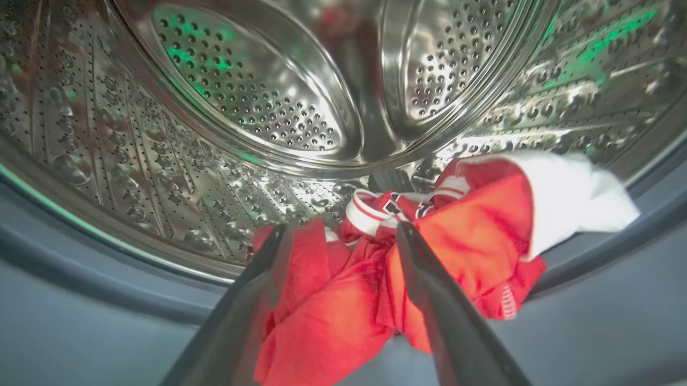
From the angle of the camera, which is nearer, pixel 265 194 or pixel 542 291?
pixel 542 291

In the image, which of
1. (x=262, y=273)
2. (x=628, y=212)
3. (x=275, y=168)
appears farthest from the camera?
(x=275, y=168)

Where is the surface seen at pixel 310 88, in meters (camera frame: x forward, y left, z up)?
(0.367, 0.049, 0.169)

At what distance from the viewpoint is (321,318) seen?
0.457ft

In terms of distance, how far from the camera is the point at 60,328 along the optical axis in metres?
0.11

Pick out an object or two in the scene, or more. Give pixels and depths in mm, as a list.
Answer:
- perforated steel drum (257,91): 371 mm
- grey gasket (80,289): 123 mm
- clothes (472,224): 126 mm

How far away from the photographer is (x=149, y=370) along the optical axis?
0.12m

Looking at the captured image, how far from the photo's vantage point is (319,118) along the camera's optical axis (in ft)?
1.31

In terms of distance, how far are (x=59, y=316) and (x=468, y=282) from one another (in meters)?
0.19

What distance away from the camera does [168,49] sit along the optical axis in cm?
33.0

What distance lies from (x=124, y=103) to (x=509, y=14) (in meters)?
0.46

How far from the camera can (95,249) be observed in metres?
0.14

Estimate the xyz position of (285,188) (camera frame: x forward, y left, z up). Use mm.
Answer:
(396, 90, 28)

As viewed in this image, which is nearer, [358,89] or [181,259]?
[181,259]

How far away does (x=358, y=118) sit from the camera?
0.40 m

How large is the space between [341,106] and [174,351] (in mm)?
349

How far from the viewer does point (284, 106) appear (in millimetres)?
386

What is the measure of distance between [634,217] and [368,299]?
0.417 ft
